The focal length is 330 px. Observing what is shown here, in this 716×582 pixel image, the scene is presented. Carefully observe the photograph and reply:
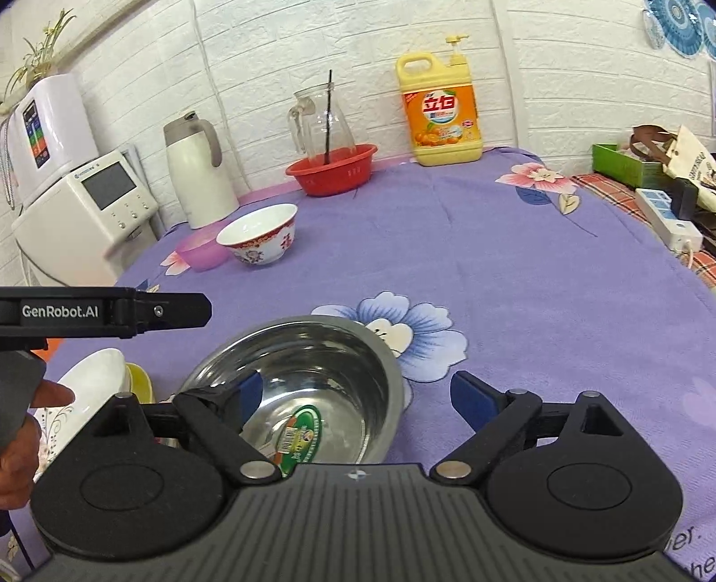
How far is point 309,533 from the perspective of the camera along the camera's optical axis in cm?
4.1

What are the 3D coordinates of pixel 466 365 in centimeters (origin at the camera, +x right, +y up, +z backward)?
(7.1, -4.9, -21.2)

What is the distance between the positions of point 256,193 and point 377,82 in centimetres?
39.1

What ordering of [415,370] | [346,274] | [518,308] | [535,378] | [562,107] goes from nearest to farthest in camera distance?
1. [535,378]
2. [415,370]
3. [518,308]
4. [346,274]
5. [562,107]

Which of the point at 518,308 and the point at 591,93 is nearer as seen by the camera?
the point at 518,308

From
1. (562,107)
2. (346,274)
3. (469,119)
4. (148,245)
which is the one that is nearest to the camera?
(346,274)

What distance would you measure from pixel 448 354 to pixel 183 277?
420 millimetres

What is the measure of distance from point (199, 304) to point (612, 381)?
252 mm

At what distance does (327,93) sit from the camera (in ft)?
1.756

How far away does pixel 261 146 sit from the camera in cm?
71.9

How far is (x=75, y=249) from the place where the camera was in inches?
23.98

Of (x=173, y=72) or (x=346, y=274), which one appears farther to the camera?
(x=173, y=72)

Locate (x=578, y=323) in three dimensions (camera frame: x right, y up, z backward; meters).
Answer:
(0.162, -0.022, -0.209)

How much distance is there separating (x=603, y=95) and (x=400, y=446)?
0.928 meters

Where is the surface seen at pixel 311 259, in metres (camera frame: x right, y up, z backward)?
(-0.059, 0.040, -0.398)

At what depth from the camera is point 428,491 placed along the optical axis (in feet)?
0.163

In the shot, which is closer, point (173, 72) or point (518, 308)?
point (518, 308)

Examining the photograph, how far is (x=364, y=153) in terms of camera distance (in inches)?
22.35

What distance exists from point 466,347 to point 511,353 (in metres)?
0.032

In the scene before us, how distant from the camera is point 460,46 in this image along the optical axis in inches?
22.18

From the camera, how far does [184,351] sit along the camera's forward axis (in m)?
0.303

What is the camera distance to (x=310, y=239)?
45.3cm

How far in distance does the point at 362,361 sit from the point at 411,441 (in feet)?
0.206
